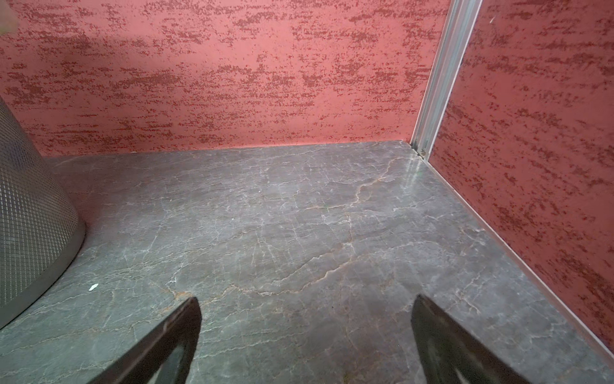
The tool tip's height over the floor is 11 cm.
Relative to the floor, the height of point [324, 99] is 8 cm.
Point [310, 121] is 4 cm above the floor.
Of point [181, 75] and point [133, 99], point [181, 75] is higher.
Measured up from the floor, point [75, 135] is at 3 cm.
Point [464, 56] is 15 cm above the floor.
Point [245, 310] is 0 cm above the floor.
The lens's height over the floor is 21 cm.
